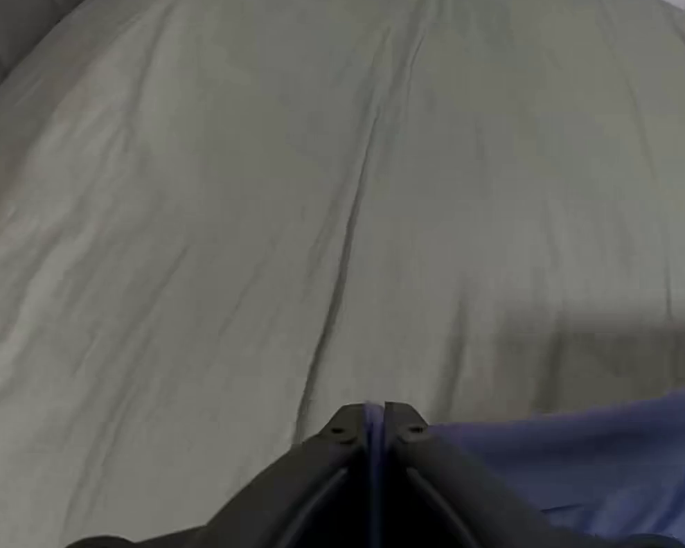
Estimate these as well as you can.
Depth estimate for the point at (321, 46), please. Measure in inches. 14.8 in, roughly.
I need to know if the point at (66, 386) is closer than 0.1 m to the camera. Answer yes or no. no
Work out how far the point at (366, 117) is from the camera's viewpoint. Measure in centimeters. It's 32.4 cm away.
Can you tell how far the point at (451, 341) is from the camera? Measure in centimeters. About 23.8 cm.
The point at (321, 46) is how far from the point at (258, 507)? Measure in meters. It comes to 0.423 m.
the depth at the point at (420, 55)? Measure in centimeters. 37.0 cm from the camera.
